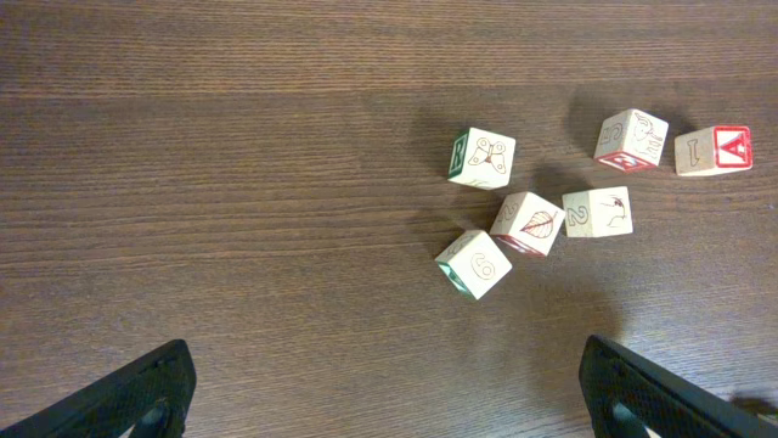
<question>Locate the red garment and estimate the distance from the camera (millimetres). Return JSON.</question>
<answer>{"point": null, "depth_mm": null}</answer>
<question>Where in the image do you see the red-A cube, and how far from the camera (in millimetres)? Return JSON.</question>
<answer>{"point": [714, 149], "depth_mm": 270}</answer>
